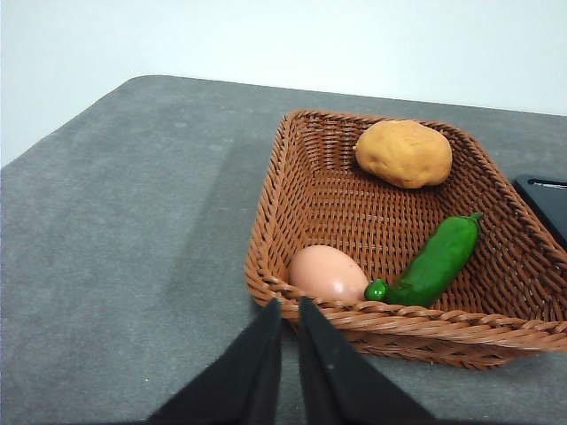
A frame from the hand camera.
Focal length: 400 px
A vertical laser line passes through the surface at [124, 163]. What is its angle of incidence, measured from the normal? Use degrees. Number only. 0
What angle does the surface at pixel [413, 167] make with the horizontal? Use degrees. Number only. 89
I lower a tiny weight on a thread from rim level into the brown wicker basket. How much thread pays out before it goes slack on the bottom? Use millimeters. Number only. 52
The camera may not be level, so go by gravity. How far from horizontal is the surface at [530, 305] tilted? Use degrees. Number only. 66
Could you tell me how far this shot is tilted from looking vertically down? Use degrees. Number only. 57
